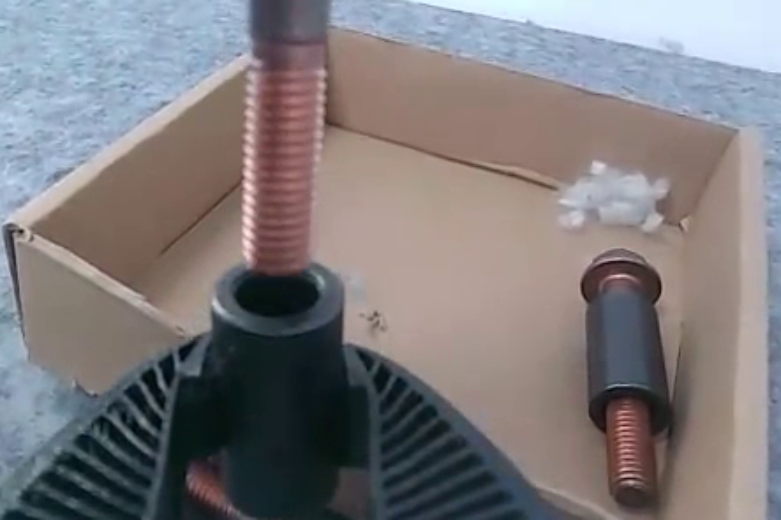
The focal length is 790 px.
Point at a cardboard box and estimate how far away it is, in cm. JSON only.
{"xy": [81, 298], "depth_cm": 16.6}
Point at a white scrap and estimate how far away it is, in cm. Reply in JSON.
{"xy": [610, 194], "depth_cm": 25.7}
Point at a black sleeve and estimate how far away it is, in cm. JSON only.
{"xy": [275, 328], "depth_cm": 10.1}
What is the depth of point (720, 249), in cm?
20.9
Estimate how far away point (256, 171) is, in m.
0.10
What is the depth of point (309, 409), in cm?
10.7
